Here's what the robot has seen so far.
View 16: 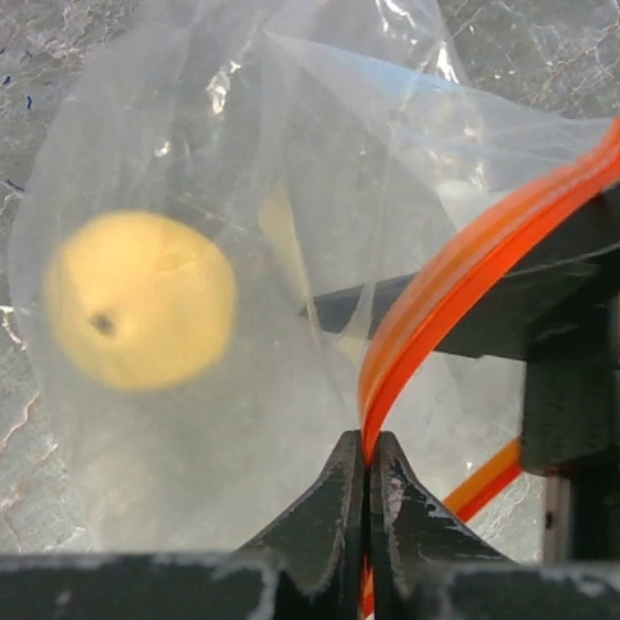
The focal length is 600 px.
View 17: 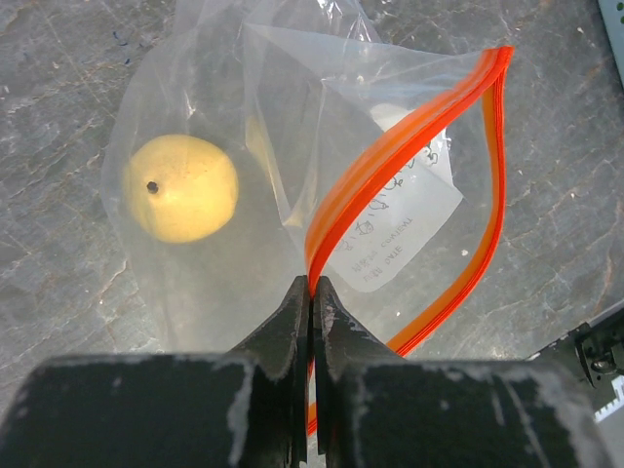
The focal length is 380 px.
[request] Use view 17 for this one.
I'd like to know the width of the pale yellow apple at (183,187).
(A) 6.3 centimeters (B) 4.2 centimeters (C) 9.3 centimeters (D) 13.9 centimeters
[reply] C
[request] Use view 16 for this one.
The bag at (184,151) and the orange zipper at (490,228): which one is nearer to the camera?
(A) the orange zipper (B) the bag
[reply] A
